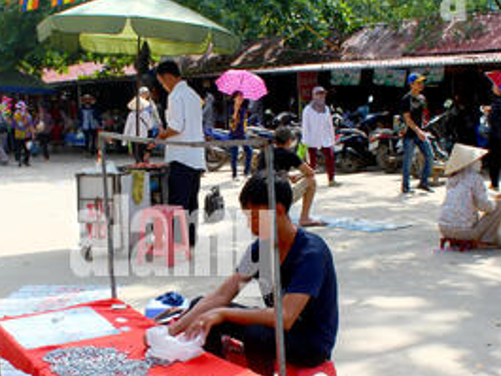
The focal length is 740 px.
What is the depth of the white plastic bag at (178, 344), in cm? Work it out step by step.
Edge pixels: (145, 338), (203, 351)
True size ≈ 27.4 cm
Size in pixels = √((203 - 145)² + (351 - 338)²) = 59 px
Depth = focal length · true size / size in pixels = 740 · 27.4 / 59 = 343.7 cm
